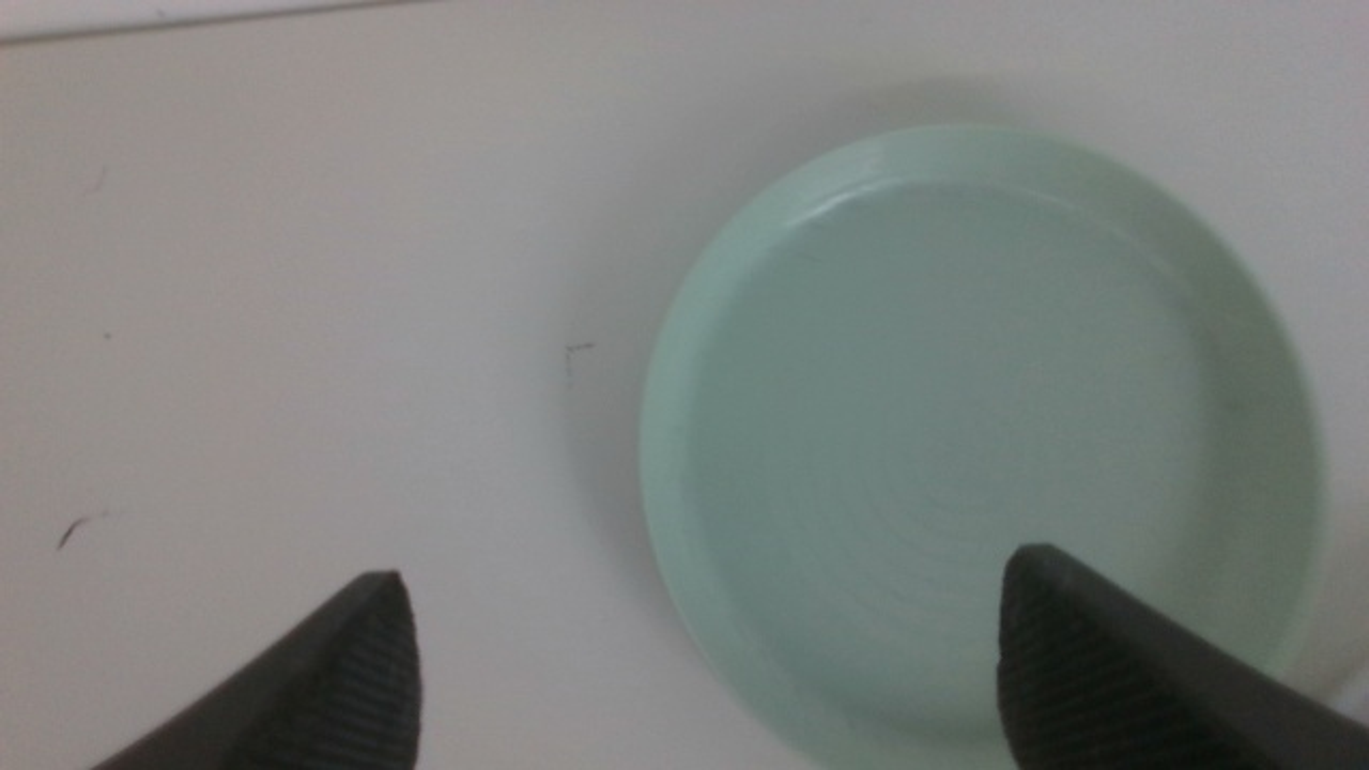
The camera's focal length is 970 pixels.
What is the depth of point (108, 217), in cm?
30.0
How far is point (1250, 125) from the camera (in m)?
0.320
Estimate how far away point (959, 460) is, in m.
0.293
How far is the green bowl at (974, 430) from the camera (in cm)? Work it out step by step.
True size ≈ 19.4 cm
Edges: (658, 554), (1282, 328)
Size in pixels = √((1282 - 658)² + (554 - 328)²) = 664 px
Distance = focal length × true size / size in pixels = 970 × 19.4 / 664 = 28.3 cm
